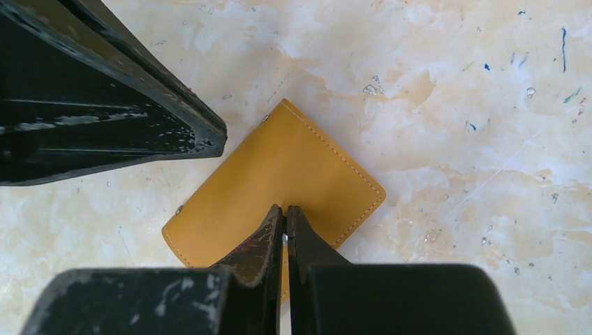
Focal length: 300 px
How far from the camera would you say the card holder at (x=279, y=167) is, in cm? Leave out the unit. 16.6
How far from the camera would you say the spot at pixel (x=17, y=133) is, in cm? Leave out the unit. 9.9
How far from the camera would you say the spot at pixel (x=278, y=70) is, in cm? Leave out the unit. 18.3
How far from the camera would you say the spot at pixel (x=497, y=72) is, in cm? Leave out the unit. 16.4
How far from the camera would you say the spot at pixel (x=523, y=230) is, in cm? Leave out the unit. 15.5
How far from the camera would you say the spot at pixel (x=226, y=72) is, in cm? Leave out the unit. 18.8
